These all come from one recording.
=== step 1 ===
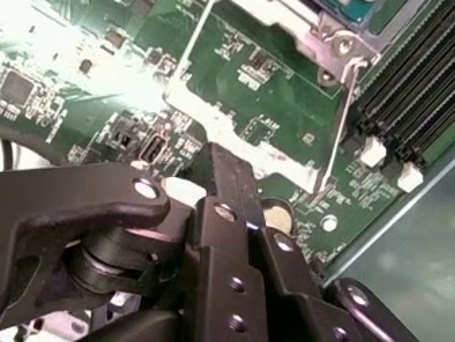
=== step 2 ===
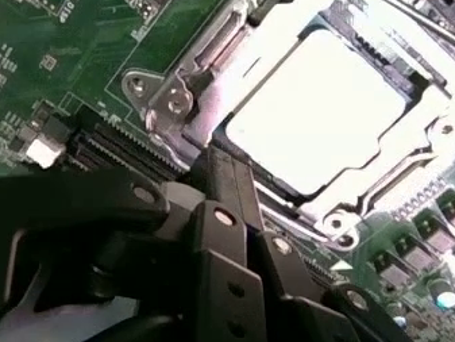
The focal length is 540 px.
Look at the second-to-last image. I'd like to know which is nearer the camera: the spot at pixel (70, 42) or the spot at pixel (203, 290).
the spot at pixel (203, 290)
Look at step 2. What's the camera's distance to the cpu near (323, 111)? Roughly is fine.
17 cm
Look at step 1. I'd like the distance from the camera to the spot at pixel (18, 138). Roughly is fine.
21 cm
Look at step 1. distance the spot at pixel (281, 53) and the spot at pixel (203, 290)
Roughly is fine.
14 cm
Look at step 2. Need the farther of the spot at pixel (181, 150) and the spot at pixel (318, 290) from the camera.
the spot at pixel (181, 150)
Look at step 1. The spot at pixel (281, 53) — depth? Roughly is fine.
21 cm
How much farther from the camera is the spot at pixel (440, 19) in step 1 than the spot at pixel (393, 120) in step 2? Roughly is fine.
4 cm
